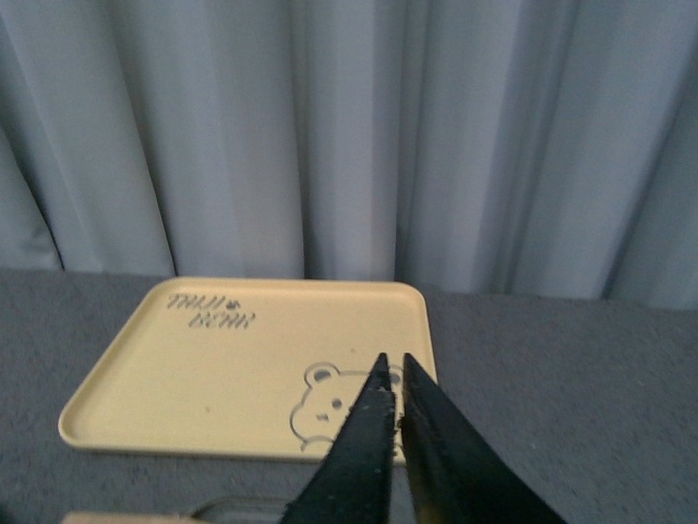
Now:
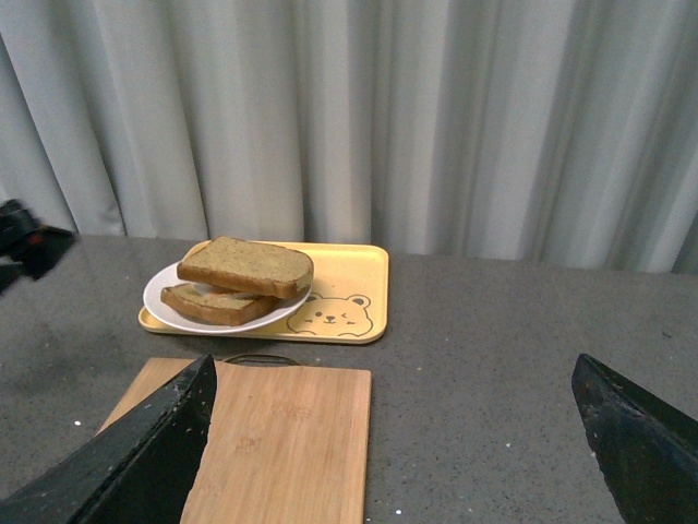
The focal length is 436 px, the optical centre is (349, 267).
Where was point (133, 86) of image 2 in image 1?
[45, 61]
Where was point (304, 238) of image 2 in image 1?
[305, 273]
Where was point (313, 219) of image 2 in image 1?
[317, 247]
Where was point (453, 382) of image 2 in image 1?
out of view
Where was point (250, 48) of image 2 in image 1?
[223, 1]
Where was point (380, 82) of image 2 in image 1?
[415, 55]
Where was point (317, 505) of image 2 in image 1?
out of view
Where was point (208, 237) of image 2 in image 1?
[175, 271]
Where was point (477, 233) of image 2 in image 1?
[536, 261]
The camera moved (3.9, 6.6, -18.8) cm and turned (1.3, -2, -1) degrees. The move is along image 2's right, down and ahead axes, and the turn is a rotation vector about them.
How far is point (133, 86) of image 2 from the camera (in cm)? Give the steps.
In image 1: (45, 61)
Lens distortion: small
Without the rotation = (45, 61) rotated by (-1.3, 2, 1) degrees = (73, 73)
Parallax in x = 73 - 133 = -60 px
Pixels from centre = 73 - 349 = -276 px
Depth = (focal length * move right - pixels from centre * move ahead) / parallax = (436 * 3.9 - (-276) * (-18.8)) / (-60) = (1700.4 - 5188.8) / (-60) = -3488.4 / (-60) = 58.1 cm
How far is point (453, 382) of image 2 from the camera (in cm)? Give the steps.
In image 1: out of view, so can't triangulate
Estimated depth ≈ 46.0 cm
